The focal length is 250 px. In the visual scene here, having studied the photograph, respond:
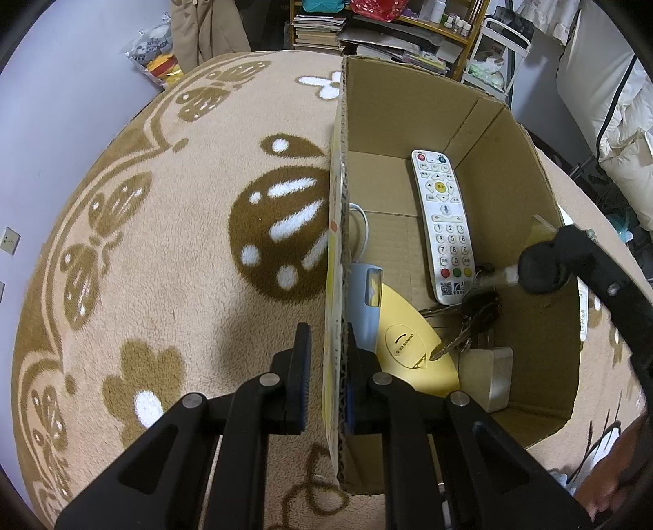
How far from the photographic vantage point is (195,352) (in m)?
0.168

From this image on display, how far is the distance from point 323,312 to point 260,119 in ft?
0.739

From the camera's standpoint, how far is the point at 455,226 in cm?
19.1

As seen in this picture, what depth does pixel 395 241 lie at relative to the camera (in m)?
0.203

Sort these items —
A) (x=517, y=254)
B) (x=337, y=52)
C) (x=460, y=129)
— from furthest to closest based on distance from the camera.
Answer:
1. (x=337, y=52)
2. (x=460, y=129)
3. (x=517, y=254)

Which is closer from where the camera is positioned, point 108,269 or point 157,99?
point 108,269

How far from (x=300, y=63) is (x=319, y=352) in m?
0.420

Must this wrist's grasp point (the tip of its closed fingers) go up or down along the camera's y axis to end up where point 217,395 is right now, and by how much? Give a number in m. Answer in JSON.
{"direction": "down", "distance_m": 0.062}

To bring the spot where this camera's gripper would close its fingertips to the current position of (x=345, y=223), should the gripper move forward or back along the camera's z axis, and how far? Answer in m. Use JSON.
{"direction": "back", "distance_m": 0.039}

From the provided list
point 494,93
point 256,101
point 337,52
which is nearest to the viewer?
point 256,101

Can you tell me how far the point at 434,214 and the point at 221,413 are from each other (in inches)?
7.90

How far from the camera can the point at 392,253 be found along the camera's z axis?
200 millimetres

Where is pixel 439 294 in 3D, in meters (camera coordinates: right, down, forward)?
(0.089, 0.022, 0.177)

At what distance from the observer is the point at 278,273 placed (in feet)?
0.628

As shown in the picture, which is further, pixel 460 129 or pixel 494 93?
pixel 494 93

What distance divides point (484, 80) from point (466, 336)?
980mm

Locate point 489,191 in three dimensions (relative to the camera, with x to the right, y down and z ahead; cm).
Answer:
(14.6, -6.6, 17.8)

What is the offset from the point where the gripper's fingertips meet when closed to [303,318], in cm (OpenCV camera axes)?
(-1.4, 0.3, 5.1)

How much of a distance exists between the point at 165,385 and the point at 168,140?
278 millimetres

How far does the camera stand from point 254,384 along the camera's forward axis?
0.076 metres

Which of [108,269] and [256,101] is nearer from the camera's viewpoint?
[108,269]

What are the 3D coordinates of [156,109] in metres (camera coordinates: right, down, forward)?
(-0.267, -0.252, 0.278)

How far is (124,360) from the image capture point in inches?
6.21

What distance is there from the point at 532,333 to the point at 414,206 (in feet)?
0.485

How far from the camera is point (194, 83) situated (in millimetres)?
300

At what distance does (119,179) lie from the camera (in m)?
0.225

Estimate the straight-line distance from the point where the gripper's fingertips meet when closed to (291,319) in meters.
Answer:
0.055
